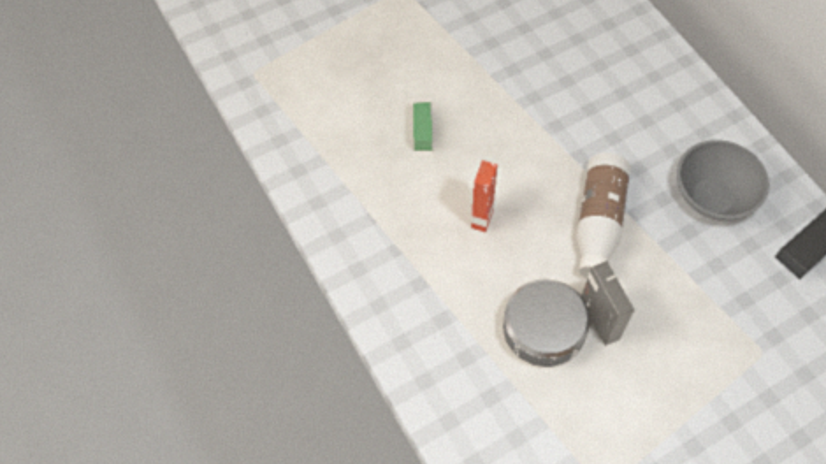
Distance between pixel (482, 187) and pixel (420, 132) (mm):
148 millimeters
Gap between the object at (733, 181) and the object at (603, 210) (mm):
49 millimeters
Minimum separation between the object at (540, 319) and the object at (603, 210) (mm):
24 millimeters
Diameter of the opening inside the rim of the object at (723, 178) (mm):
91 millimeters
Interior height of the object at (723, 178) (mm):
37 millimeters
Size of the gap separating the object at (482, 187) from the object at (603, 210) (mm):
92 millimeters
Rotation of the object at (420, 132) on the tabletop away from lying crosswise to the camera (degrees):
89°
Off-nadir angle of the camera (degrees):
28°
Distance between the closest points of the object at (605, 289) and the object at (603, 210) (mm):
13 millimeters
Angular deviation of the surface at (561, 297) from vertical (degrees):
89°
